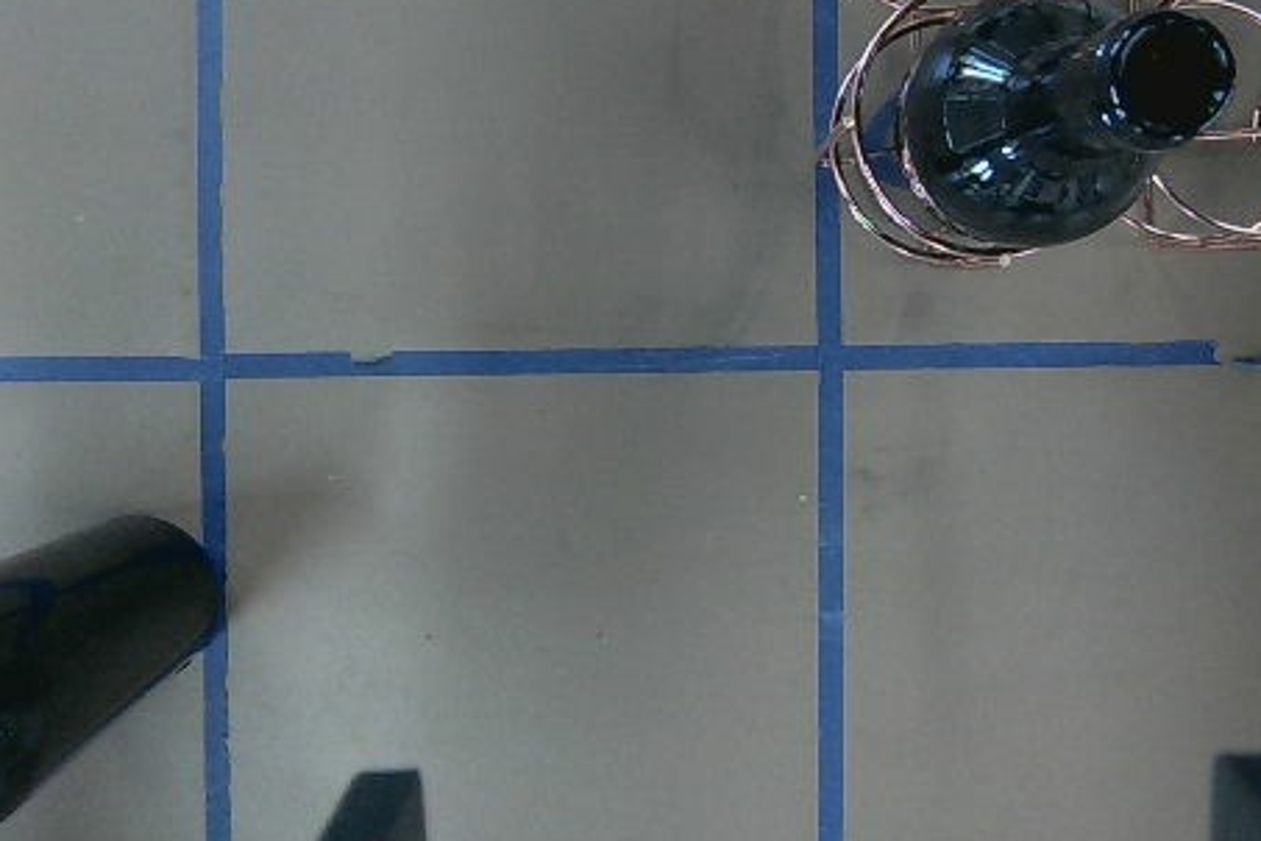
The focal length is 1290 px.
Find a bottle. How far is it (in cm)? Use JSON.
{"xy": [1045, 107], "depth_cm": 32.0}
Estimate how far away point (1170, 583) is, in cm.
51.7
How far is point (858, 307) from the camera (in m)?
0.513
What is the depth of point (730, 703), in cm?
51.6
